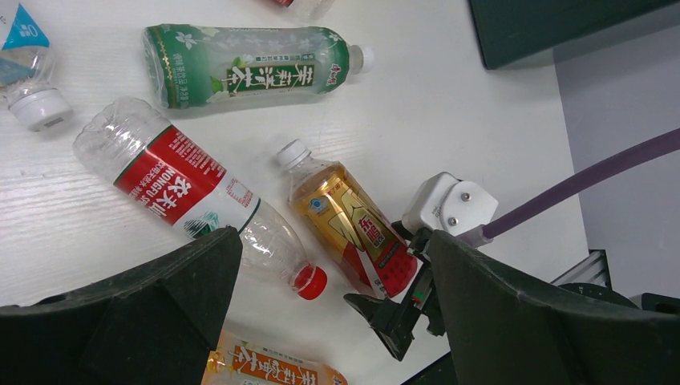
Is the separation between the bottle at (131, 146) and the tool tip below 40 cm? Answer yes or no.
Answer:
Yes.
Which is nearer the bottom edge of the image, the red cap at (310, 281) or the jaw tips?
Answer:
The red cap at (310, 281) is closer to the bottom edge than the jaw tips.
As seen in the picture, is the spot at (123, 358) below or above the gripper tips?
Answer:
In the picture, the spot at (123, 358) is below the gripper tips.
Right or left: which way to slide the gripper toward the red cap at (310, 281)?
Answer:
Left, no doubt.
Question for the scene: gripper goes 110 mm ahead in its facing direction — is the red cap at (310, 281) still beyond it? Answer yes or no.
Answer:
No.
